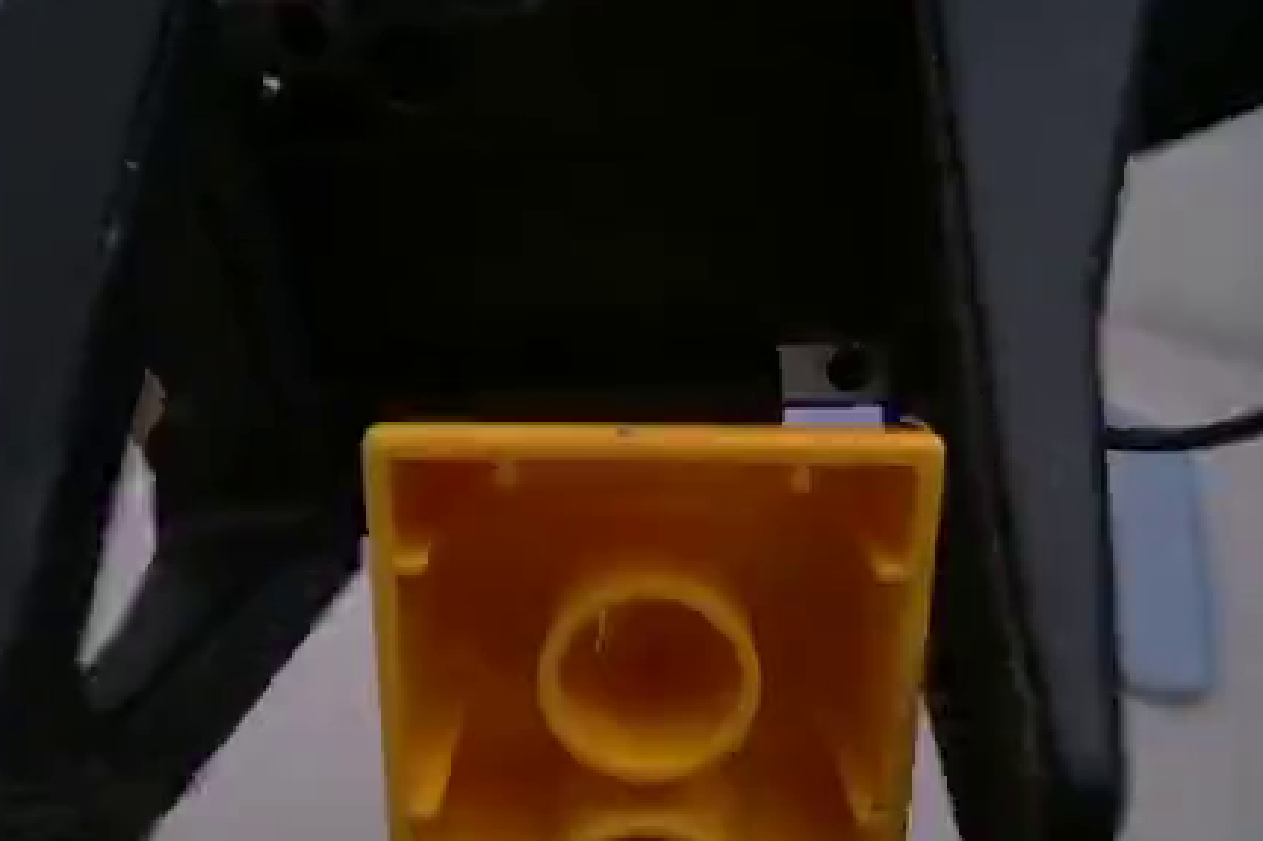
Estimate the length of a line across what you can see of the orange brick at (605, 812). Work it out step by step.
Actual size: about 3.1 cm
Opposite edges: (388, 812), (907, 812)
Apparent size = 907 - 388 = 519 px
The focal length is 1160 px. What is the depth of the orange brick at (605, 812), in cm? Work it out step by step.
Depth = focal length * actual size / apparent size = 1160 * 3.1 / 519 = 6.9 cm
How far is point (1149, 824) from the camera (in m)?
0.481
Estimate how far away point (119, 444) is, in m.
0.080
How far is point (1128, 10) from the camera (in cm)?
8.7
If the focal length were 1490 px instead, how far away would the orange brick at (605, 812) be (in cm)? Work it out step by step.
Depth = focal length * actual size / apparent size = 1490 * 3.1 / 519 = 8.9 cm
